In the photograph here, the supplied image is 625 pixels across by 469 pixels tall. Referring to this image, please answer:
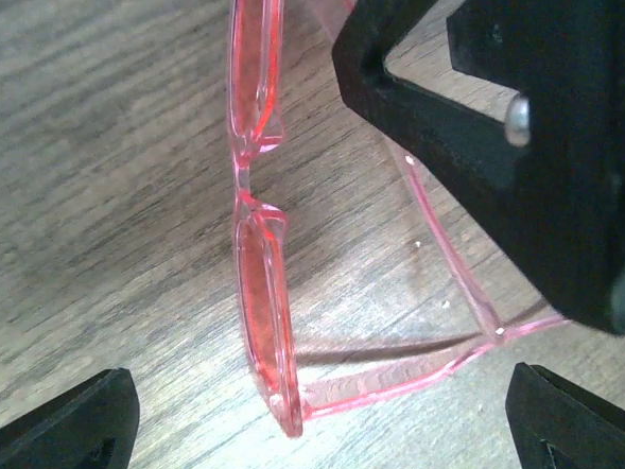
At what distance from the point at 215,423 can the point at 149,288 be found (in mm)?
55

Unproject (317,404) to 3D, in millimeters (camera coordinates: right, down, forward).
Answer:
(2, 65, 157)

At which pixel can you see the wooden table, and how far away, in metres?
(104,140), 0.133 metres

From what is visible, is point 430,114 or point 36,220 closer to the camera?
point 430,114

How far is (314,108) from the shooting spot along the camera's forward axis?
14.5 cm

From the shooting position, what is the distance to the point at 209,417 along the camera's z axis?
149 millimetres

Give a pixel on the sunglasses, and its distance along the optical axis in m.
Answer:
[260,270], 0.146 m

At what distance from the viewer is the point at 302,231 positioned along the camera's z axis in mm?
148

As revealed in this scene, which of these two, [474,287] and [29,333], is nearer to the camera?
[29,333]

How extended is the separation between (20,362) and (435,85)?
171mm

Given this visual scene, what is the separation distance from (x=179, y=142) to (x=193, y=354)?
73mm

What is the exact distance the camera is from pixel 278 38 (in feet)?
0.458

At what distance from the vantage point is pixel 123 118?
133mm

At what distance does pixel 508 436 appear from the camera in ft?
0.579

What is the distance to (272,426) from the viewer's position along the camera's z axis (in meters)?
0.154

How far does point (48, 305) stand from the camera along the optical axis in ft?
0.441

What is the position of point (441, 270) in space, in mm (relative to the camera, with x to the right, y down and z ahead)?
(50, 14, 161)

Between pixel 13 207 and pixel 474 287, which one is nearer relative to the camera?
pixel 13 207
